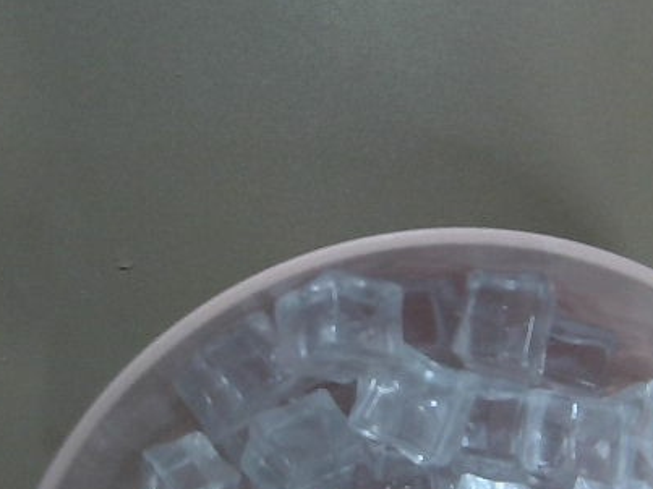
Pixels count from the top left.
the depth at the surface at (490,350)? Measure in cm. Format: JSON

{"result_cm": 19.4}

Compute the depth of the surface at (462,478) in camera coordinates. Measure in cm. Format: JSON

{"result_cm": 19.6}

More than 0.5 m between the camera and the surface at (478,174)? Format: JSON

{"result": false}

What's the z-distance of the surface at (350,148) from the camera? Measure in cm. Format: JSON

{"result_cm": 25.9}

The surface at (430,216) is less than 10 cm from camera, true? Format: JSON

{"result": false}

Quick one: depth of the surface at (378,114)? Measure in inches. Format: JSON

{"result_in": 10.2}

